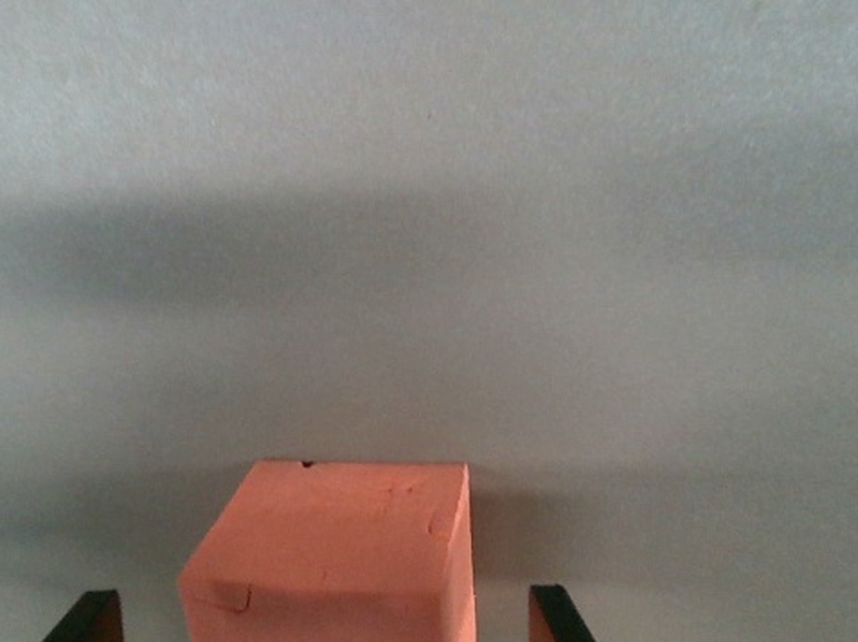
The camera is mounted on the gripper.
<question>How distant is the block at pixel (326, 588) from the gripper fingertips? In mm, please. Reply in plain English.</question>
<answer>Measured at the fingertips, my distance to the block at pixel (326, 588) is 26mm.</answer>
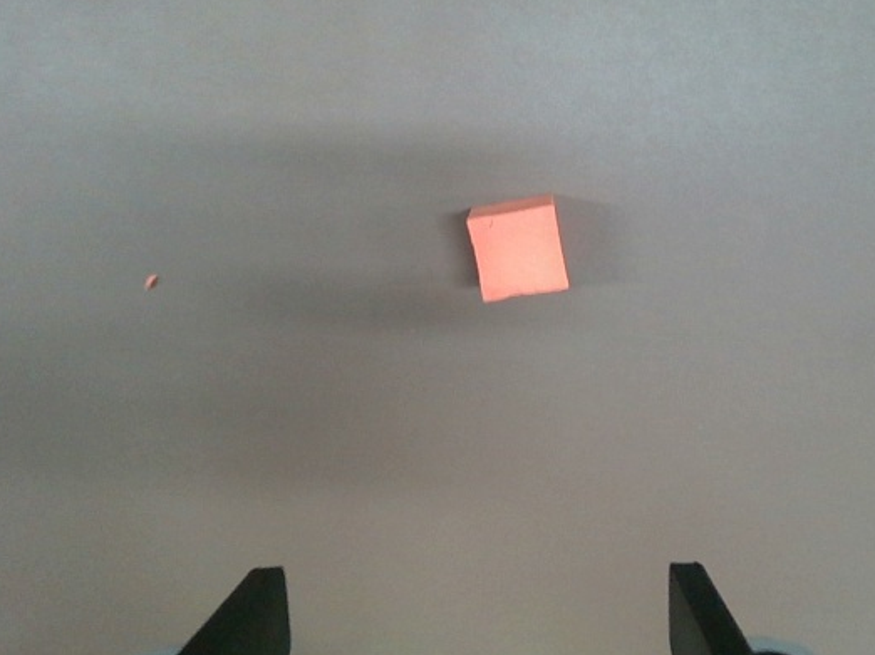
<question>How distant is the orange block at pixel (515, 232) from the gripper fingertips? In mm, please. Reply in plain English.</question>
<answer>Measured at the fingertips, my distance to the orange block at pixel (515, 232) is 317mm.</answer>
